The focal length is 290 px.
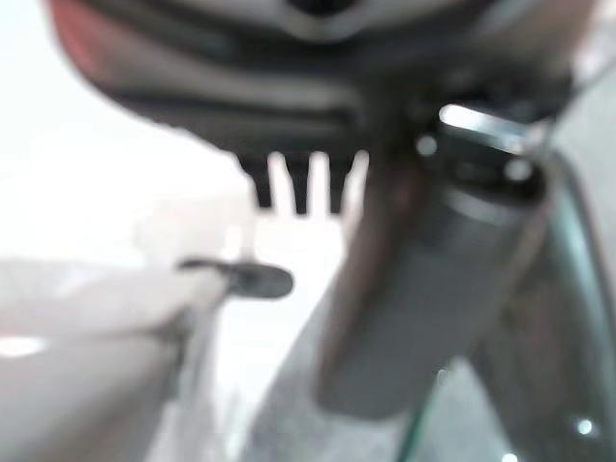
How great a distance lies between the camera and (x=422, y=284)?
0.064m

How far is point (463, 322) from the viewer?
67mm

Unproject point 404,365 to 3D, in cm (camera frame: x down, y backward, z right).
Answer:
(4.0, -8.5, 2.9)

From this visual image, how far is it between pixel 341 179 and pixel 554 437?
199mm

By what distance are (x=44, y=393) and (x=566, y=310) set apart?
224mm

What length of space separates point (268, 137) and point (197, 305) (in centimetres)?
8.6

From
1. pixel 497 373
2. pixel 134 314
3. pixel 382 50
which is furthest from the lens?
pixel 497 373

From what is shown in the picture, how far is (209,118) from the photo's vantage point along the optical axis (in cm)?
6.6

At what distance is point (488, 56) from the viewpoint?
0.145 ft

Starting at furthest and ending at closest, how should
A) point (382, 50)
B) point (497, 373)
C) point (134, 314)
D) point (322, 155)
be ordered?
point (497, 373)
point (134, 314)
point (322, 155)
point (382, 50)

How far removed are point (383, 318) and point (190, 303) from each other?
3.35 inches

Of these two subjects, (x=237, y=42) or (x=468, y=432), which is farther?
(x=468, y=432)

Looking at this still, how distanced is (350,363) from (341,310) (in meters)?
0.021

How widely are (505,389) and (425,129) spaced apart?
0.642ft

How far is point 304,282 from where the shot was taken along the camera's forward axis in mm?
527

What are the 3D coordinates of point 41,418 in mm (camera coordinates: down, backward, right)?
(44, -69, -62)

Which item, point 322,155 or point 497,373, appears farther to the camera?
point 497,373

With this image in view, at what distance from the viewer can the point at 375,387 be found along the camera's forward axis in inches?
3.74

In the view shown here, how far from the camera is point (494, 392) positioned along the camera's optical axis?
0.178 meters

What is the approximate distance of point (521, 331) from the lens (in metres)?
0.168

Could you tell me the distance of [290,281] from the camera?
1.679 feet

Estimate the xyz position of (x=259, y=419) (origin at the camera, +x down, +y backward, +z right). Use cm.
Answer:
(31.6, -48.5, -8.2)

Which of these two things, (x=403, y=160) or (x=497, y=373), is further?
(x=497, y=373)
